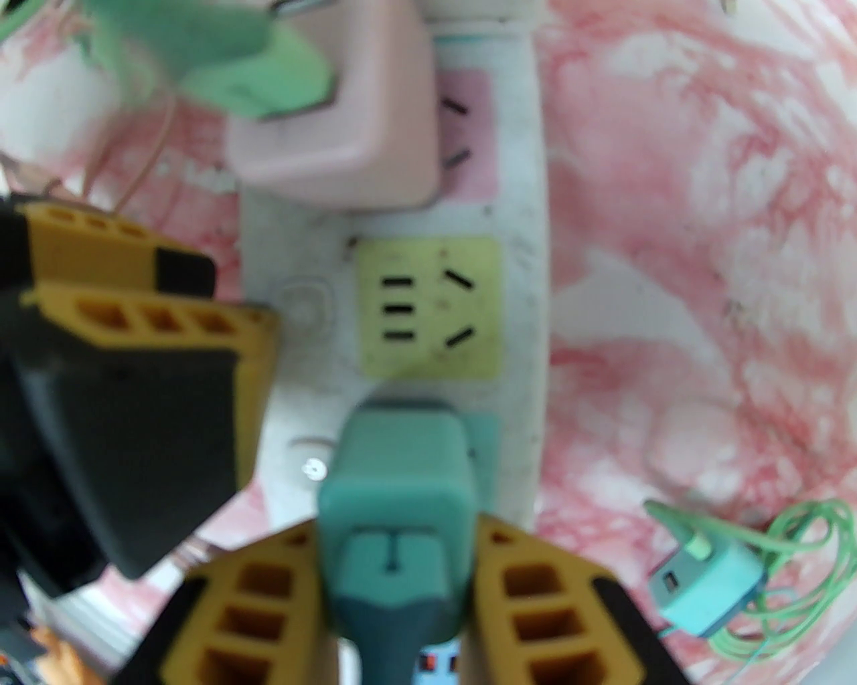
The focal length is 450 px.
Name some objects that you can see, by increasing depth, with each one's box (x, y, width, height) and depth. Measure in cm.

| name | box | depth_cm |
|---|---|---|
| pink power adapter | [226, 0, 215, 210] | 5.3 |
| white power strip | [241, 31, 307, 496] | 10.6 |

